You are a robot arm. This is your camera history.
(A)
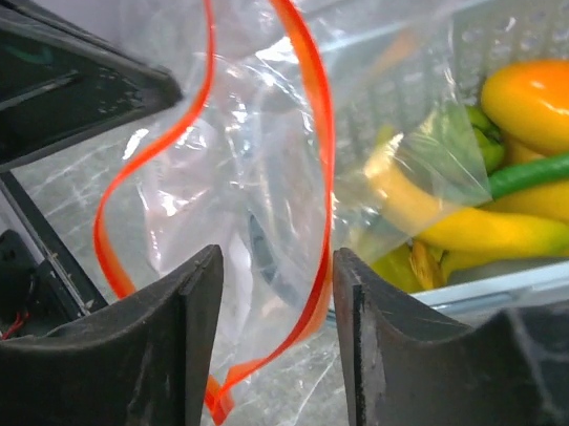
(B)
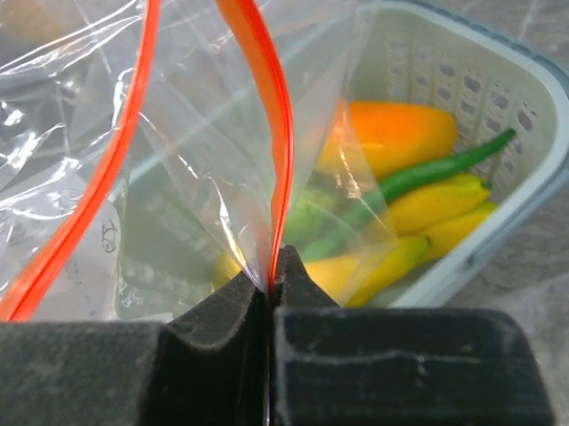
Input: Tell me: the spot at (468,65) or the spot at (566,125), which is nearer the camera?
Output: spot at (566,125)
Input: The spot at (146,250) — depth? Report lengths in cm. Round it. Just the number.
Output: 31
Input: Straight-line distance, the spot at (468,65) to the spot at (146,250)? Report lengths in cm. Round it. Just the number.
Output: 26
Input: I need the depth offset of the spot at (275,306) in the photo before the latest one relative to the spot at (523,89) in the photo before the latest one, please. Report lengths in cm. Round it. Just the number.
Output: 11
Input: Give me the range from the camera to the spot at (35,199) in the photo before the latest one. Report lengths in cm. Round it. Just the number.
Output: 57
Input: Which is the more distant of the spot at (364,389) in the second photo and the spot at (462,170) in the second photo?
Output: spot at (462,170) in the second photo
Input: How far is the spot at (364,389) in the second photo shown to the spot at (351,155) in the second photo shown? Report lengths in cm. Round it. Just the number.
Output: 28
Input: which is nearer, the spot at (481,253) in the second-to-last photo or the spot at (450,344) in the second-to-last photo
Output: spot at (450,344) in the second-to-last photo
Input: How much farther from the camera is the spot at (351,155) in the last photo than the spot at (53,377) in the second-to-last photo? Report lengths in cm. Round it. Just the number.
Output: 25
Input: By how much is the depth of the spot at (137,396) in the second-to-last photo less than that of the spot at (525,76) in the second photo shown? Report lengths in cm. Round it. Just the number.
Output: 16
